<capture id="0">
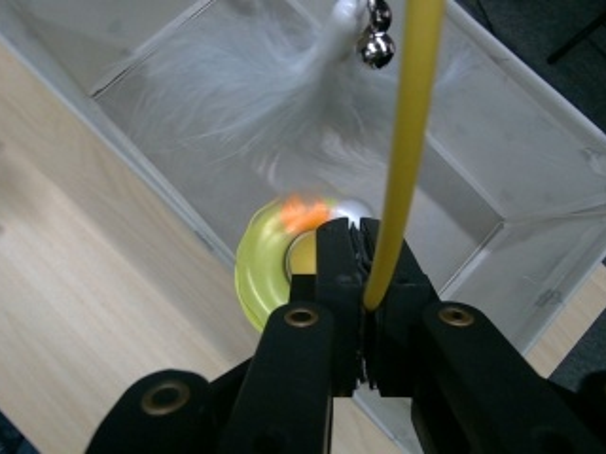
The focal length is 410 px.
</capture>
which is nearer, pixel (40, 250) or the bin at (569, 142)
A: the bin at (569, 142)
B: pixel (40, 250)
A
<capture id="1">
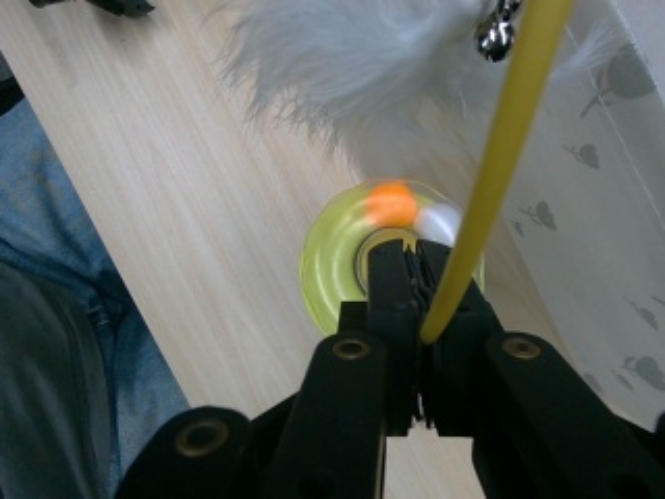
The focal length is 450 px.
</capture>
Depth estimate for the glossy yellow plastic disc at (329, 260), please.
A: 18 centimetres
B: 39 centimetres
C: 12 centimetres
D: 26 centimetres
A
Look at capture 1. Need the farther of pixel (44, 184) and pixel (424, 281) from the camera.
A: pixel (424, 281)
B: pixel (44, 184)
B
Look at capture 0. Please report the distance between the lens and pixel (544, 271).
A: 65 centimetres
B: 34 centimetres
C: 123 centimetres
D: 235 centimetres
B
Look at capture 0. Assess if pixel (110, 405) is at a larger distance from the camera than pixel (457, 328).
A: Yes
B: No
A
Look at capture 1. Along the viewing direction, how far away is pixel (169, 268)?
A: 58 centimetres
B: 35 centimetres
B
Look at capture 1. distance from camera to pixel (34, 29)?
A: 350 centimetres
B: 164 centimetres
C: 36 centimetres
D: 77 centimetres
C
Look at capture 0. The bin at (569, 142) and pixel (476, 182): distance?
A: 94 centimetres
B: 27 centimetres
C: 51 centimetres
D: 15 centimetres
D
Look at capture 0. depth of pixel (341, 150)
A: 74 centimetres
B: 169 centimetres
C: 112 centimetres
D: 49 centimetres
D
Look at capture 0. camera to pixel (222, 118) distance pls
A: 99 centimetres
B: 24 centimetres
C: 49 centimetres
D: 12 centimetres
C
